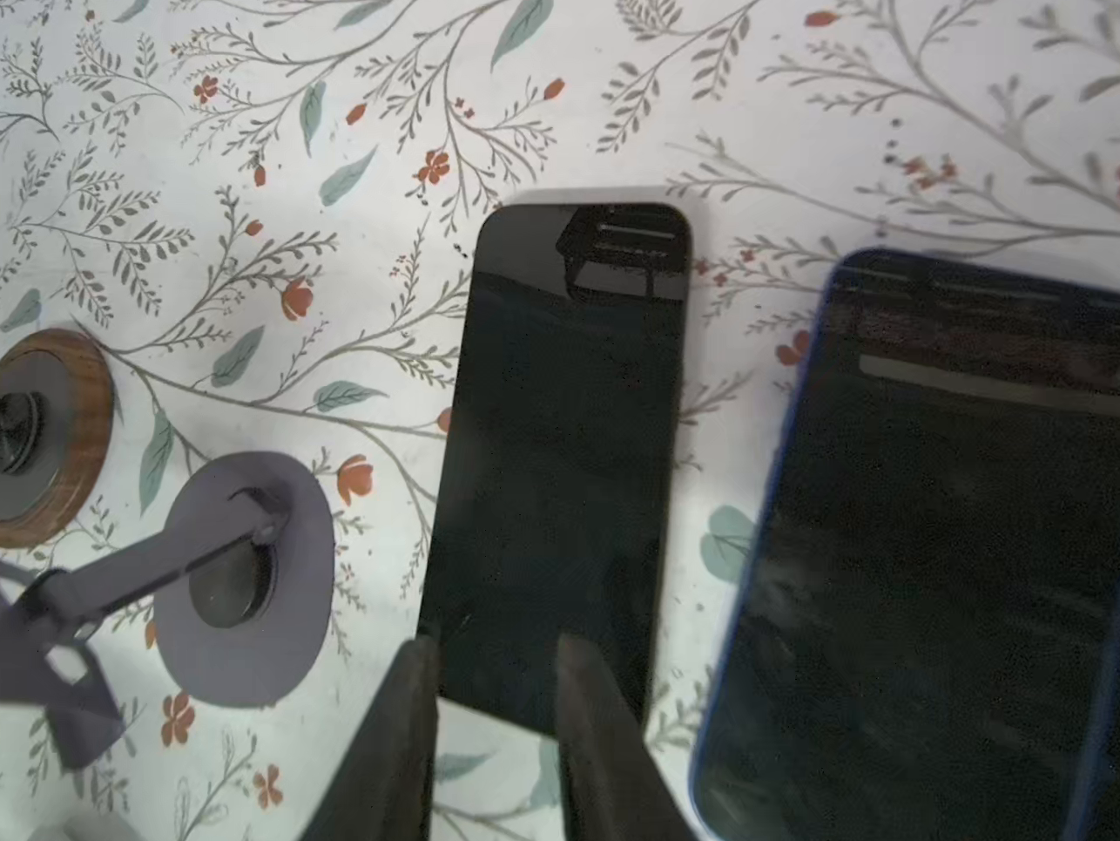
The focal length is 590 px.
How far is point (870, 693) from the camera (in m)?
0.137
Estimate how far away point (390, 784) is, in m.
0.064
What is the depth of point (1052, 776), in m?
0.123
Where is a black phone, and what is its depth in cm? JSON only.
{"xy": [569, 374], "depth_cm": 18.5}
